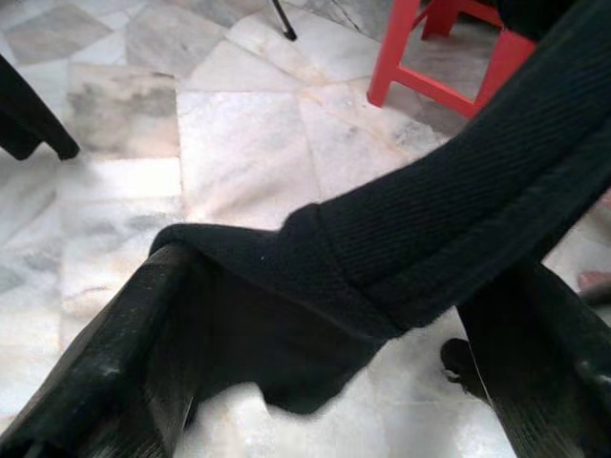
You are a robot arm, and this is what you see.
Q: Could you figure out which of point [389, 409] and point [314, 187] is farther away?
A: point [314, 187]
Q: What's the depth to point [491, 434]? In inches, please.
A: 25.5
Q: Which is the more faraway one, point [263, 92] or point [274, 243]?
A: point [263, 92]
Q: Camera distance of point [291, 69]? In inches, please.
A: 41.0
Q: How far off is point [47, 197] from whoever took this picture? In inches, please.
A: 35.5
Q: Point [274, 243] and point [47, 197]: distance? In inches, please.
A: 40.8
